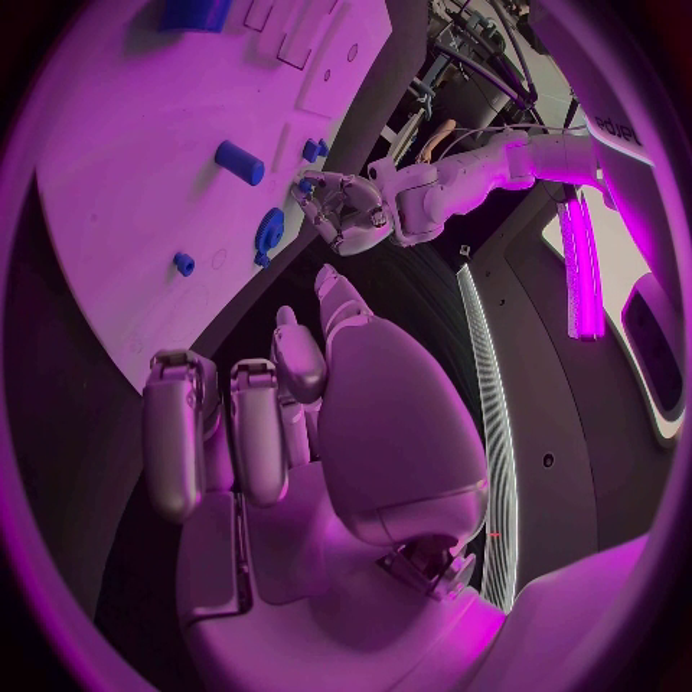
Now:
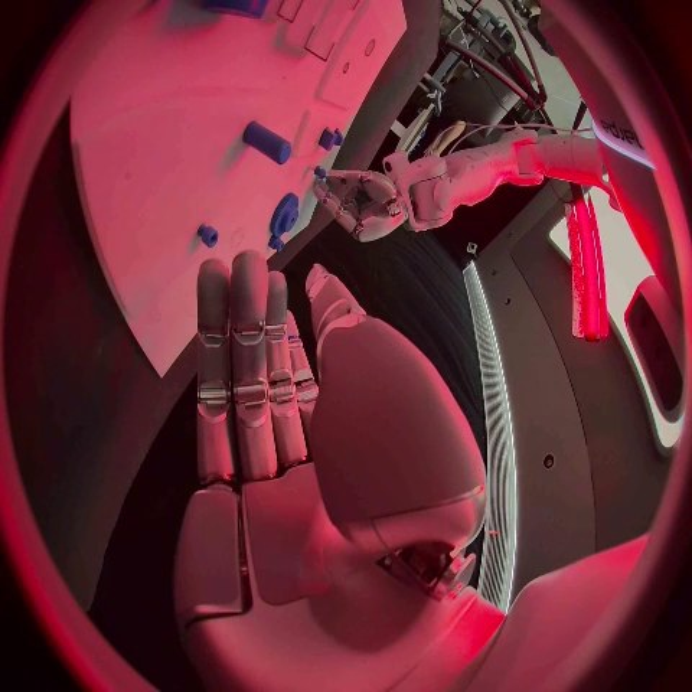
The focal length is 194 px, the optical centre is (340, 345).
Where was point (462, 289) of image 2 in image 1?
[457, 292]
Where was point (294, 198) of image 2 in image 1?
[279, 213]
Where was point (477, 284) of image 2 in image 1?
[472, 286]
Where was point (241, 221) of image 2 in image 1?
[221, 243]
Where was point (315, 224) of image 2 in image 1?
[302, 236]
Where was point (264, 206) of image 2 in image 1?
[246, 225]
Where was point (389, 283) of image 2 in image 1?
[383, 290]
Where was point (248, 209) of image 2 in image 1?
[228, 230]
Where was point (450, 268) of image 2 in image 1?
[444, 272]
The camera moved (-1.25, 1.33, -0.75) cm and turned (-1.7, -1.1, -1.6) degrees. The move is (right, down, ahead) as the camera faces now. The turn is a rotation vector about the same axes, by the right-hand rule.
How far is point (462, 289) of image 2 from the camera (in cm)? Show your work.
In image 1: (457, 292)
Lens distortion: too large to triangulate
Depth by eye ≈ 265.4 cm
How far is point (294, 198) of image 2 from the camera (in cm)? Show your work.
In image 1: (279, 213)
Lens distortion: too large to triangulate
Depth by eye ≈ 26.4 cm
